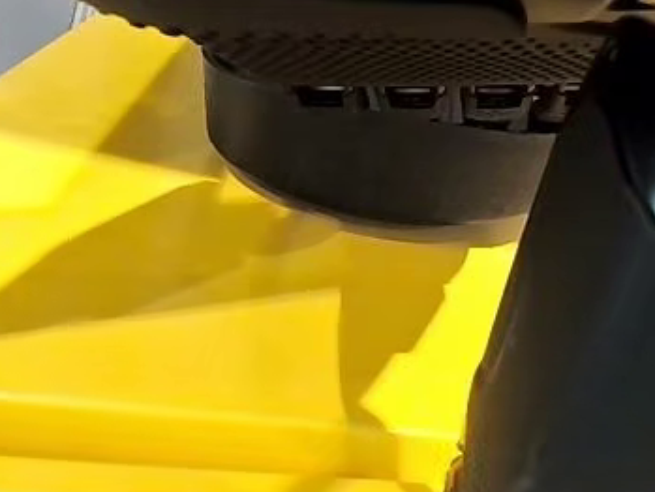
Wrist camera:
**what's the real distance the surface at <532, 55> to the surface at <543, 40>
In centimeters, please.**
0.5 centimeters

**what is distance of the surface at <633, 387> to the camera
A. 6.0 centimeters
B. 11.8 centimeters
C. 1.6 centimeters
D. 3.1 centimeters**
A

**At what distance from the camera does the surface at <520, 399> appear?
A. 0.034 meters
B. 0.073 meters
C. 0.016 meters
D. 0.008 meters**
B

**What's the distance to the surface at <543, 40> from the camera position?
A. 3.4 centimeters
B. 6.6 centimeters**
B

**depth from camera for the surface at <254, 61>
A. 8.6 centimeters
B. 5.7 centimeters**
A

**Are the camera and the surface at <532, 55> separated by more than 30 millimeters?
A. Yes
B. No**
A

